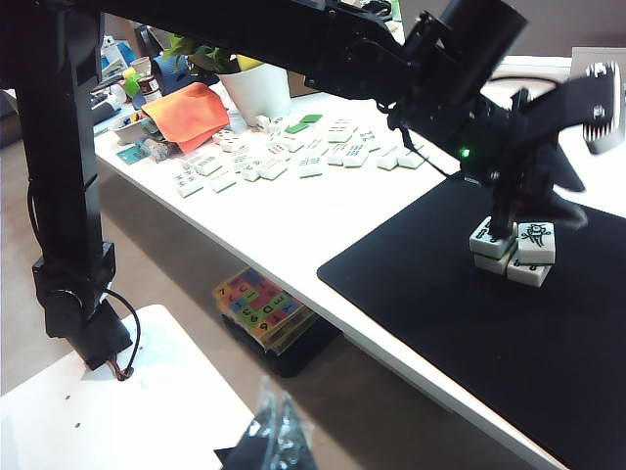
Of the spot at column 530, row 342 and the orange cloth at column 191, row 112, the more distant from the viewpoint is the orange cloth at column 191, row 112.
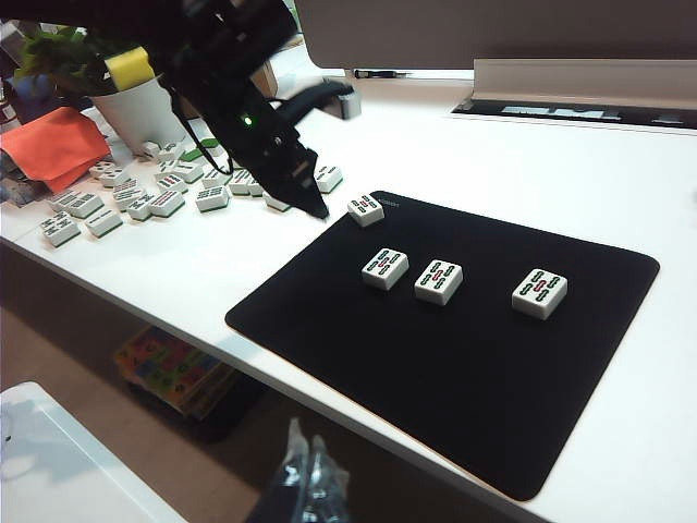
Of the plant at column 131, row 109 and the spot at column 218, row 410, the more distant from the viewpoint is the spot at column 218, row 410.
